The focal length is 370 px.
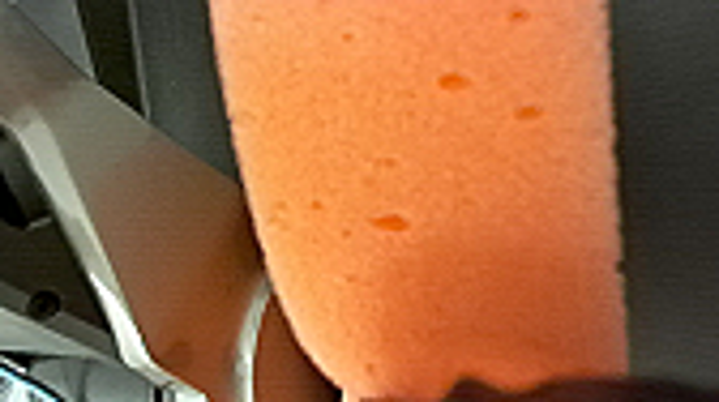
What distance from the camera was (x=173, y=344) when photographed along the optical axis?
0.119 m

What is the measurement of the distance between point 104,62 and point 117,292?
0.254 meters

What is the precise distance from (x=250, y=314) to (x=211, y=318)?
0.014 metres

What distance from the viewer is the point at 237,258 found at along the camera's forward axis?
14.1 centimetres

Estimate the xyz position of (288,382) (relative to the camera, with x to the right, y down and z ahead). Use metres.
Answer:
(-0.023, 0.068, 0.142)

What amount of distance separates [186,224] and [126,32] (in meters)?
0.256

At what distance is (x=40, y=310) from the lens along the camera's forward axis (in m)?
0.110

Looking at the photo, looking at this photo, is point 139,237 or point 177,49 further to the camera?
point 177,49

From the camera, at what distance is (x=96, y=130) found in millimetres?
123

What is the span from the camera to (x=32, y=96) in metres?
0.114

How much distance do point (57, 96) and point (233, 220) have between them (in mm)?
69

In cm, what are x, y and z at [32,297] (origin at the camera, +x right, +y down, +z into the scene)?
(-9.2, 2.7, 10.8)

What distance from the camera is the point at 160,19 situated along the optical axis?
290 mm

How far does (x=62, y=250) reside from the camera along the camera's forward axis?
0.378 feet

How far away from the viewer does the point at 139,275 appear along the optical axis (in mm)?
118

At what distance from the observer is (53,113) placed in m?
0.117

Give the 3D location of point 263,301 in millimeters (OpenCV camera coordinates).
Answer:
(-33, 37, 143)

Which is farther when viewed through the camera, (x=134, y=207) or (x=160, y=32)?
(x=160, y=32)

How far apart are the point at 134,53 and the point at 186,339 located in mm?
276

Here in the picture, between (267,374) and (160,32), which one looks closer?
(267,374)

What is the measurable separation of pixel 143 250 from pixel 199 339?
0.035 meters
